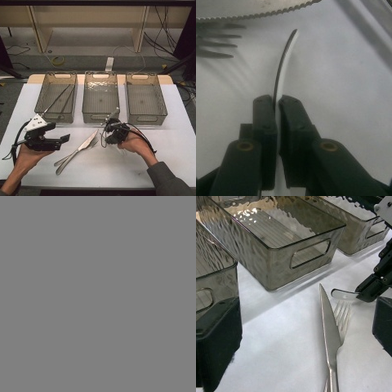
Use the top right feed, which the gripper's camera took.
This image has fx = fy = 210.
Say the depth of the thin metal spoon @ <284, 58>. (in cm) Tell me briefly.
In this image, the depth of the thin metal spoon @ <284, 58> is roughly 12.5 cm.
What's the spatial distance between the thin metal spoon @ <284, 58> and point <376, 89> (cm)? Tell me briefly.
Measured in 3D, the distance from the thin metal spoon @ <284, 58> to point <376, 89> is 5.5 cm.
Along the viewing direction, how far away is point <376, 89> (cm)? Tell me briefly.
The range from the camera to point <376, 89> is 12.9 cm.
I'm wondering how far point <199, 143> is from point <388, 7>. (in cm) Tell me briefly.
Between point <388, 7> and point <199, 143>, the distance is 13.7 cm.
